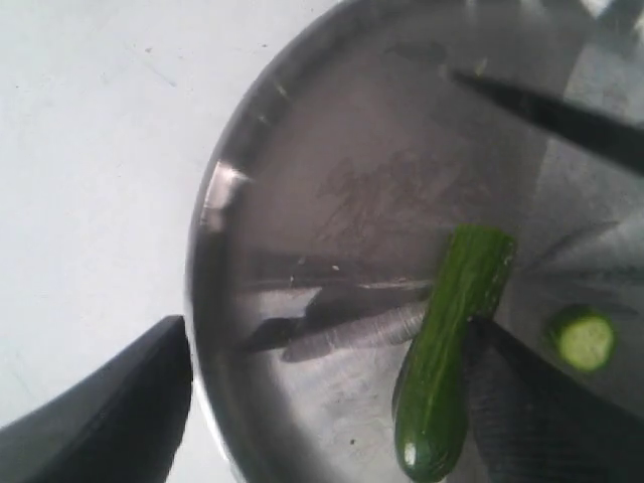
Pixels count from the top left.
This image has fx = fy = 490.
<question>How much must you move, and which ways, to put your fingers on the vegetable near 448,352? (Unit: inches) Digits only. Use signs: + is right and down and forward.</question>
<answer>(1.6, 1.1, 1.6)</answer>
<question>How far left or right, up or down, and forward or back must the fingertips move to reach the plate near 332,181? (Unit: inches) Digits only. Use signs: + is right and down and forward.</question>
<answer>(0.1, -0.5, 4.0)</answer>
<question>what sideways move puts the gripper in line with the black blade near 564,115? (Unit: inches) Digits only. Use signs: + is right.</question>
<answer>4.0</answer>
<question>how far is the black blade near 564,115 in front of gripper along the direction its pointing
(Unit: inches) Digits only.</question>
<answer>4.4</answer>
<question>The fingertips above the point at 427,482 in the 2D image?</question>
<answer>yes</answer>
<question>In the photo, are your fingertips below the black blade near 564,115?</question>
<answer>yes</answer>
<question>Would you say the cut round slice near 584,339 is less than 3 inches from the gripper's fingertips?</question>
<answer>no</answer>
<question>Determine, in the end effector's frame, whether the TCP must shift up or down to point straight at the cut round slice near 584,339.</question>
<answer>down</answer>
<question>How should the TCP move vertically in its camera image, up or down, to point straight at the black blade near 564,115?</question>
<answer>up</answer>
